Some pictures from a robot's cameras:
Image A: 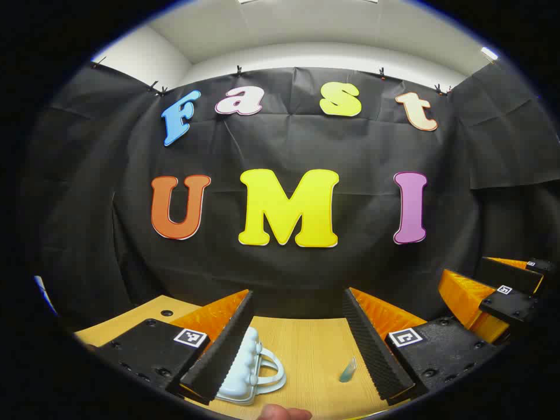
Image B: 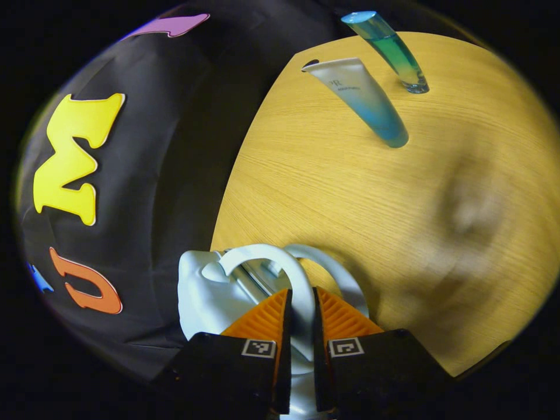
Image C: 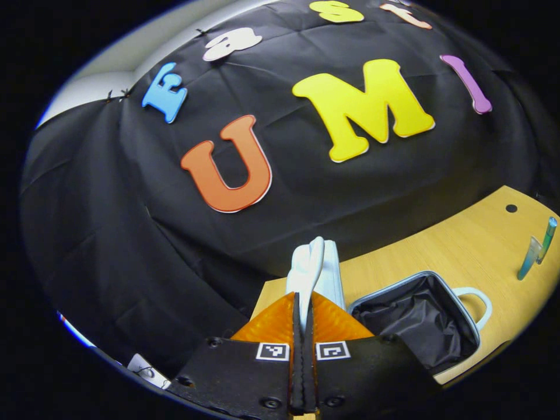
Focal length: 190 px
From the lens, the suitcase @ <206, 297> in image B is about 128 mm away.
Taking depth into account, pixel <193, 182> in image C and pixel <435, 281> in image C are 788 mm apart.
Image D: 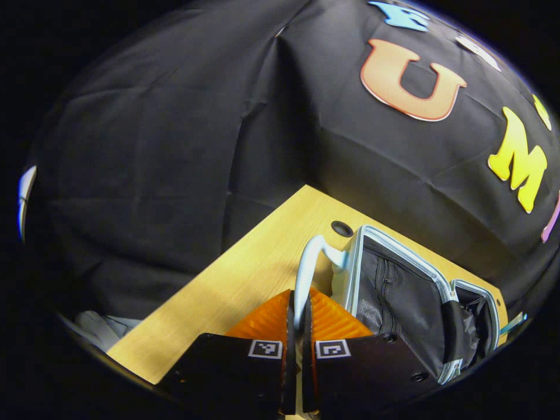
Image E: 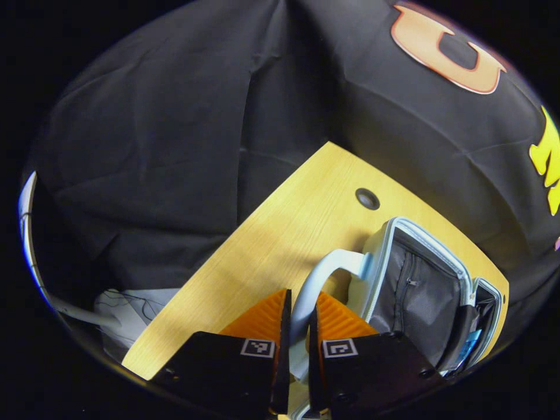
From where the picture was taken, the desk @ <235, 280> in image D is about 202 mm away.
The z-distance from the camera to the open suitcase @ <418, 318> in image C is 239 mm.
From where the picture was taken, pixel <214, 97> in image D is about 351 mm away.
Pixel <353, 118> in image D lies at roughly 382 mm from the camera.
